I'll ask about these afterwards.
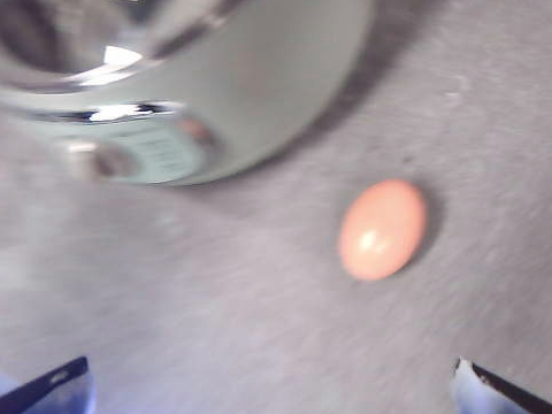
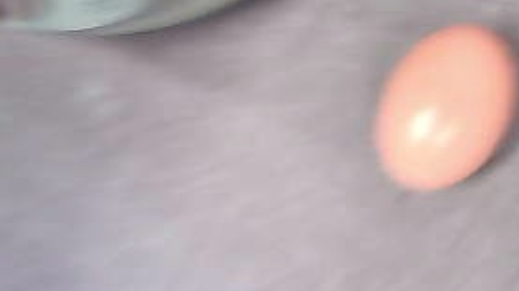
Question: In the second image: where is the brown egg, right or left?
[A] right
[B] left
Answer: A

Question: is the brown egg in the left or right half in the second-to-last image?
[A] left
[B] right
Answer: B

